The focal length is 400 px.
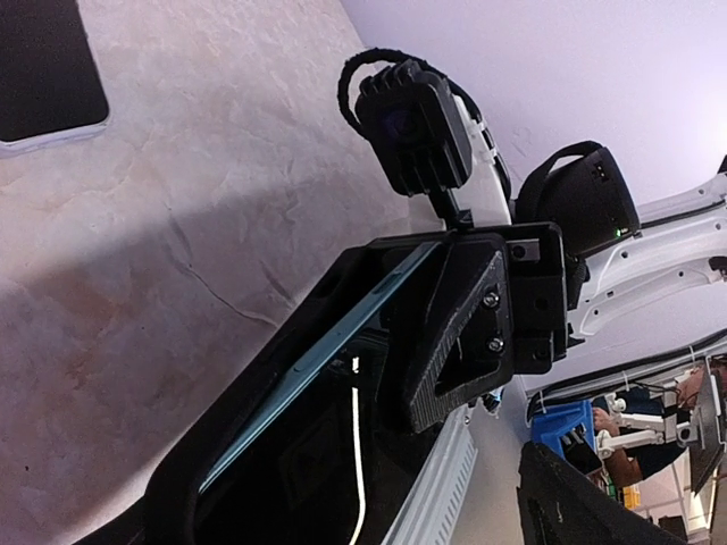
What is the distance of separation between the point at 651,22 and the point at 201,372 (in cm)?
77.1

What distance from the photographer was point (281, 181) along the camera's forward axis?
0.968ft

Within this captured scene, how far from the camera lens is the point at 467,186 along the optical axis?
0.18 meters

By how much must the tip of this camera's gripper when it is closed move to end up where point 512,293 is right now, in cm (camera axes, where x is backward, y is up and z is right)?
(-7.4, 4.2, 6.4)

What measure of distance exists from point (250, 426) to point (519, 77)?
67.7 cm

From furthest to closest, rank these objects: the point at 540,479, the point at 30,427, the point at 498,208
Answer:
the point at 498,208, the point at 30,427, the point at 540,479

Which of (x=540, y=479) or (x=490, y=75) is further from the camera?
(x=490, y=75)

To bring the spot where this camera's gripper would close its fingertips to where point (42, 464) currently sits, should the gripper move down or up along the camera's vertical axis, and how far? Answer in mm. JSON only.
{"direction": "down", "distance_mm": 22}

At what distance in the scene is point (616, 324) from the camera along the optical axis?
2.083ft

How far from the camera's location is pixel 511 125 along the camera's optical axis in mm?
610

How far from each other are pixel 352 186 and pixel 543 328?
266mm

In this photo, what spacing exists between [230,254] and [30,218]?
12.0 centimetres

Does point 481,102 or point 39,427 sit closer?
point 39,427

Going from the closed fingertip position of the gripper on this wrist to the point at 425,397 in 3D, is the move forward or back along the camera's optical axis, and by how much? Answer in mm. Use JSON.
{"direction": "forward", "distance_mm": 27}

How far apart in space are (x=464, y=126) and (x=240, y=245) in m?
0.15

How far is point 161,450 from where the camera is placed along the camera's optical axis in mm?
153

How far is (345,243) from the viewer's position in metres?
0.35

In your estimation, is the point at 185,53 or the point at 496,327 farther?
the point at 185,53

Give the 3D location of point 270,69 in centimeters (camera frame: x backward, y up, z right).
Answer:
(-33.0, 18.6, -8.6)

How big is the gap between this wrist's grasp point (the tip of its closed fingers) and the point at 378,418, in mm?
20

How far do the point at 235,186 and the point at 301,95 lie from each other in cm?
16.4

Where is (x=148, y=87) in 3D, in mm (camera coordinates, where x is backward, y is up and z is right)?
(-205, 114, -133)

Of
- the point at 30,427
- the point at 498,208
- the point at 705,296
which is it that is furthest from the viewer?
the point at 705,296

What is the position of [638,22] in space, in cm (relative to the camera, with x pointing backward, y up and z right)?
(-46.0, 41.3, 45.1)

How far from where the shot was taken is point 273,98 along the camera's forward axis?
319mm

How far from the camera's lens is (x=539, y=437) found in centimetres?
67.6

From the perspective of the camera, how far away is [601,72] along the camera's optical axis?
20.43 inches
